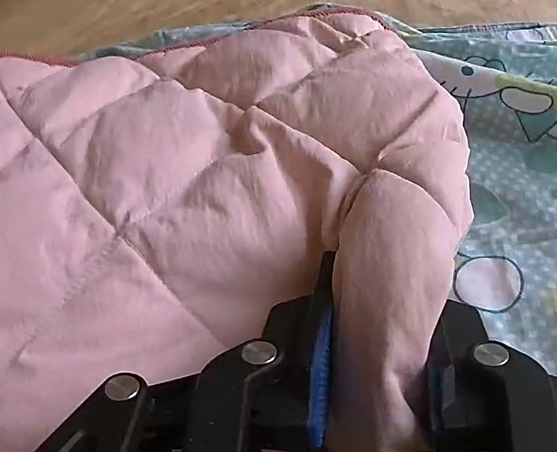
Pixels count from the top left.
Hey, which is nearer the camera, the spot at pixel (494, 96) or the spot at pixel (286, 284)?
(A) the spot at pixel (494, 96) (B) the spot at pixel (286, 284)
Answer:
(B) the spot at pixel (286, 284)
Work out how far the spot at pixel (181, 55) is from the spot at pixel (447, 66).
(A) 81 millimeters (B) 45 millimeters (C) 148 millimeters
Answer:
(C) 148 millimeters
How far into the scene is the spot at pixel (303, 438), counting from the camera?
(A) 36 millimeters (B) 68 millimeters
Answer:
(B) 68 millimeters
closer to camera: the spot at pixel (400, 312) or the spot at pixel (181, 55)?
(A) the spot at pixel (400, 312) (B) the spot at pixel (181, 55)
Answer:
(A) the spot at pixel (400, 312)
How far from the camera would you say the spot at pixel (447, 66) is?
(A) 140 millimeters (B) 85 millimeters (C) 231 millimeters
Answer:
(C) 231 millimeters
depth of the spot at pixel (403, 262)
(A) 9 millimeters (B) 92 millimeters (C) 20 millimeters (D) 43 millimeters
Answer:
(B) 92 millimeters
